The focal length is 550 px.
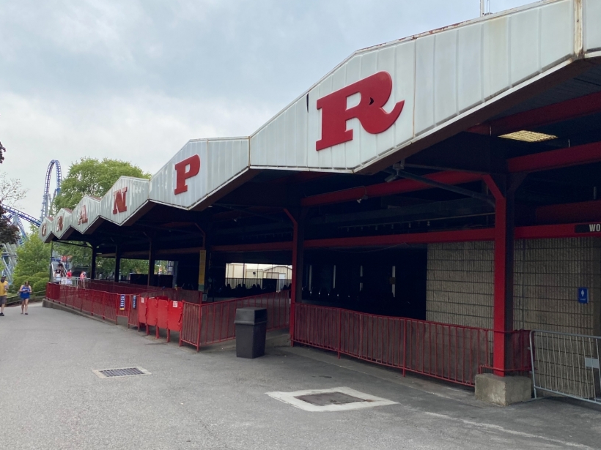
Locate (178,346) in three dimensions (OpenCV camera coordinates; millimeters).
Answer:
(-3187, 3183, 14269)

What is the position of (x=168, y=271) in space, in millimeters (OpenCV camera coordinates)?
(-17535, 6240, 72680)

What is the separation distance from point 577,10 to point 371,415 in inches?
220

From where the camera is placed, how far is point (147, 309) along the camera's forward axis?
16.5 metres

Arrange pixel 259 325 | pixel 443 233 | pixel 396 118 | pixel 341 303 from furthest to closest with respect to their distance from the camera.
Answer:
pixel 341 303, pixel 259 325, pixel 443 233, pixel 396 118

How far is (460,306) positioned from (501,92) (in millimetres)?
6030

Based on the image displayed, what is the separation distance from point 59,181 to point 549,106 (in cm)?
8114

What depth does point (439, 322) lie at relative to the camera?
426 inches

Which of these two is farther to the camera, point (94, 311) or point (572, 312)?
point (94, 311)

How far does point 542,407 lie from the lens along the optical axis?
8099 mm

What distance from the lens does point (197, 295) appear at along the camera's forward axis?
782 inches

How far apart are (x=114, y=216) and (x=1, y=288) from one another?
7.64 meters

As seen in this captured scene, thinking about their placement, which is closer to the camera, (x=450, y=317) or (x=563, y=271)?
(x=563, y=271)

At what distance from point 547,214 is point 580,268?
1.12 m

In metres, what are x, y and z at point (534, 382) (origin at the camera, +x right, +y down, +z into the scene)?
(3.79, 2.55, 8.70)

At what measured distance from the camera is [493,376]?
338 inches

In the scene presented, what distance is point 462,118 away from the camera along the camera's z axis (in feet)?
19.5

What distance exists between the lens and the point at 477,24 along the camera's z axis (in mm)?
5871

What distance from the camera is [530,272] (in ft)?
31.0

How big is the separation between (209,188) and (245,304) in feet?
12.1

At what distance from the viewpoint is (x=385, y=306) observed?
20.3 metres

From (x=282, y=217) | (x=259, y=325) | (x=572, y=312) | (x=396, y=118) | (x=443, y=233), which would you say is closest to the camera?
(x=396, y=118)

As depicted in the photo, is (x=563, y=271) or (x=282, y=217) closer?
(x=563, y=271)
